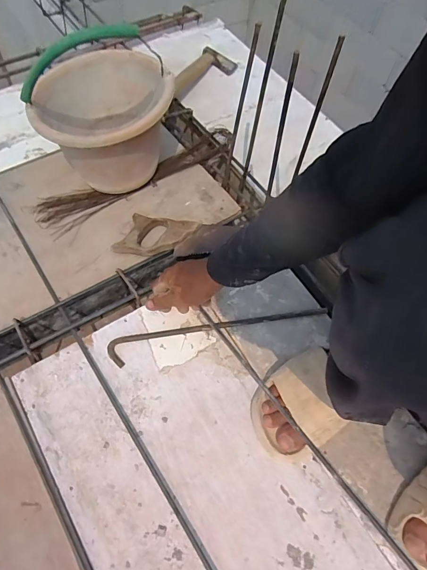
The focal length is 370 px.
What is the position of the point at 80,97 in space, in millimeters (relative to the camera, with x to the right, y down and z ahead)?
(-267, -367, 766)

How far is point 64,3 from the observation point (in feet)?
4.202

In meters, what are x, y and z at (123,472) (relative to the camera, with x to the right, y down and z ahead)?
(-0.129, 0.269, 0.497)

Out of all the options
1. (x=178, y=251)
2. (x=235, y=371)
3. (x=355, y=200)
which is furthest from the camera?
(x=178, y=251)

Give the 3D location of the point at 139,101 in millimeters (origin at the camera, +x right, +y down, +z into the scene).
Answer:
(-153, -361, 782)

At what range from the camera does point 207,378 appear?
0.592 metres

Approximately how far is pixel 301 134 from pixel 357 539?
2.732 ft

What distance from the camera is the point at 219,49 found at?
1.105 m

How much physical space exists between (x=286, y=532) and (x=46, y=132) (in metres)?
0.720

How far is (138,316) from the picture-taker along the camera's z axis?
0.630m

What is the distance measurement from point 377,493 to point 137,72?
83.0 centimetres

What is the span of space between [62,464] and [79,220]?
45.1cm

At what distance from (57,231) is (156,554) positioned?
570mm

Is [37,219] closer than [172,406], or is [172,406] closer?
[172,406]

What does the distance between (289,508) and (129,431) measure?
0.833ft

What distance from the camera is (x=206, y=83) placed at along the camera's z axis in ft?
3.369

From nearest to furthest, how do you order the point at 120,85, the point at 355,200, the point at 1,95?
the point at 355,200 → the point at 120,85 → the point at 1,95

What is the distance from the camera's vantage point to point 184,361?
1.972ft

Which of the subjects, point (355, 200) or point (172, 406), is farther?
point (172, 406)

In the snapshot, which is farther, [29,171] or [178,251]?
[29,171]

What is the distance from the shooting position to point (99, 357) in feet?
1.919

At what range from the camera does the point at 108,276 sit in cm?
66.1

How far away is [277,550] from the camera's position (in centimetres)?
47.3
